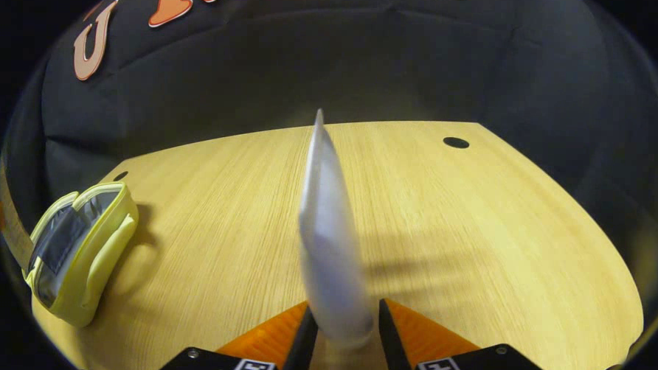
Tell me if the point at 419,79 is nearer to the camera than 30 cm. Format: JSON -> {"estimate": false}
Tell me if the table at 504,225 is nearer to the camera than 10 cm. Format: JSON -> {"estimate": false}
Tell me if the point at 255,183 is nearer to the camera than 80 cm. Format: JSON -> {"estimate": true}
